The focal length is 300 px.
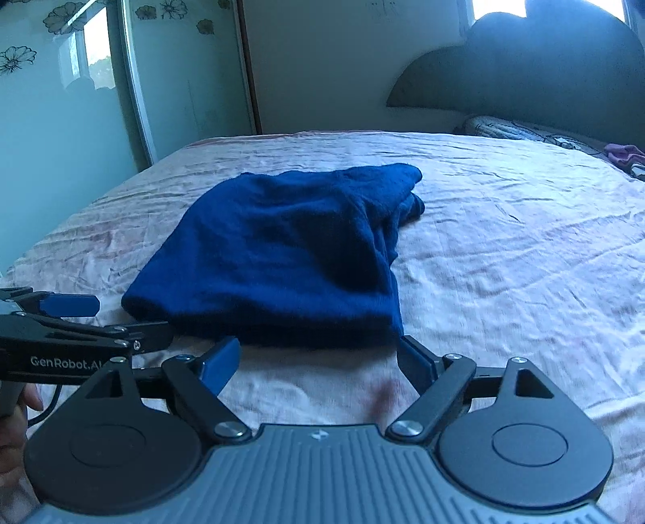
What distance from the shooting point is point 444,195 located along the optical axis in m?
0.34

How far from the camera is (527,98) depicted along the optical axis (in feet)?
3.32

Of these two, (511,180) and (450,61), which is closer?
(511,180)

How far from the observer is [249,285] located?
0.20m

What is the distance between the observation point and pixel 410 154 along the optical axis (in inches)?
19.32

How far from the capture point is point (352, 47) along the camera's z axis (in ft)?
3.88

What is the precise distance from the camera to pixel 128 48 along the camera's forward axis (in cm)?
67.1

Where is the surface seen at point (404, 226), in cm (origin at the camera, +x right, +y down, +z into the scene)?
(8.2, -4.0, 27.8)

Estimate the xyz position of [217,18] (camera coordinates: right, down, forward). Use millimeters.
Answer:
(-505, -1237, 1041)

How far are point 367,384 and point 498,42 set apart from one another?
5.146ft

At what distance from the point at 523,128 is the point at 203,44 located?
1406 mm

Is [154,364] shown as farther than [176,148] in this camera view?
No

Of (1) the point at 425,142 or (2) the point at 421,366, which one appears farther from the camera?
(1) the point at 425,142

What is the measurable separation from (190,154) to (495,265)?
2.402ft

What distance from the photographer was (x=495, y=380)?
0.08 m

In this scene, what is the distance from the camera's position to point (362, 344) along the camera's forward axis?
0.17 meters

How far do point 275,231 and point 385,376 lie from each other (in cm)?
14.5

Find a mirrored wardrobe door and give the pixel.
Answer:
[61, 101]
